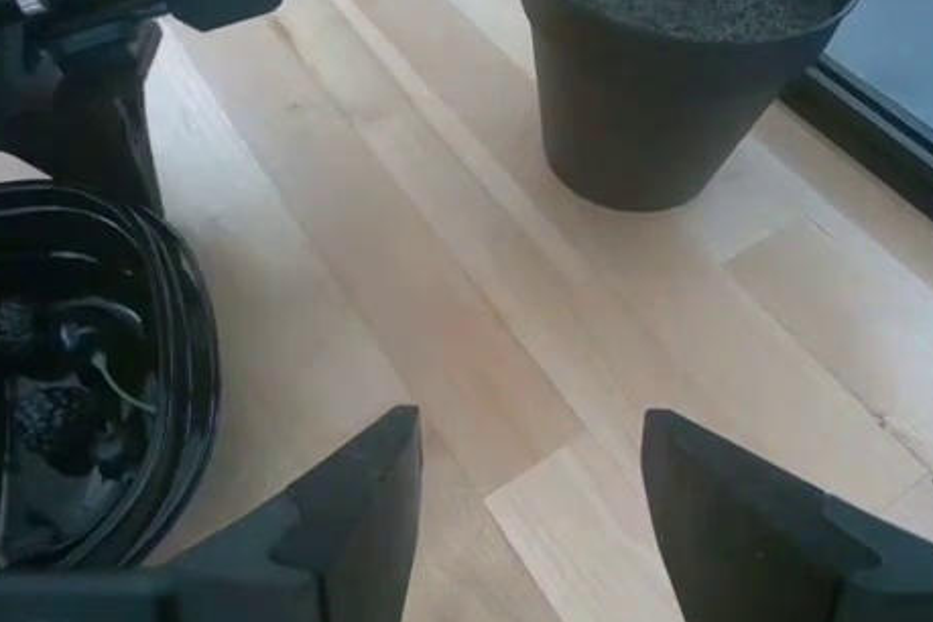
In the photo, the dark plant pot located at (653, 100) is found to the right of the gripper.
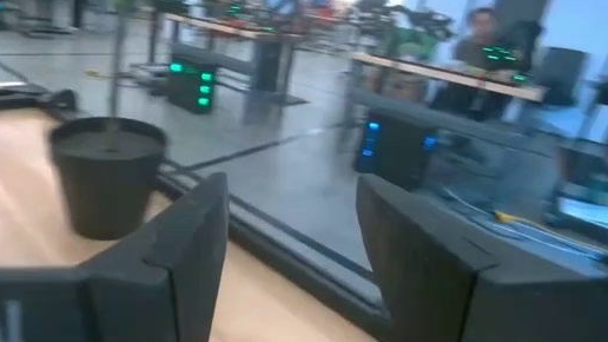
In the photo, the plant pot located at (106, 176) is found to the left of the gripper.
